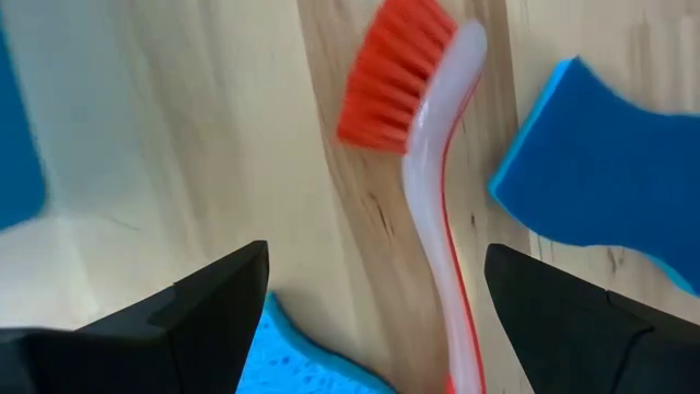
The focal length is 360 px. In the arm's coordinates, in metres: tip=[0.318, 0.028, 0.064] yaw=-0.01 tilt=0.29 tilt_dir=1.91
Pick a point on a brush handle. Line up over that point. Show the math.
Brush handle: at (439, 252)
Where the gripper would land: (386, 230)
Offset right in the picture ≈ 0.023 m
Offset up in the picture ≈ -0.007 m
Picture right, in the arm's axes = (cos(yaw), sin(yaw)) = (cos(-0.01), sin(-0.01)) = (1.000, -0.010)
Picture up, in the arm's axes = (-sin(yaw), cos(yaw)) = (0.010, 1.000)
Move = offset right × picture right + offset up × picture up = 0.023 × (1.000, -0.010) + (-0.007) × (0.010, 1.000) = (0.023, -0.007) m
New position = tip + move = (0.318, 0.028) + (0.023, -0.007) = (0.341, 0.021) m
Length of the move = √(0.023² + (-0.007)²) = 0.024 m
Lined up before moving (within 0.02 m)? 0.024 ≥ 0.02, so no
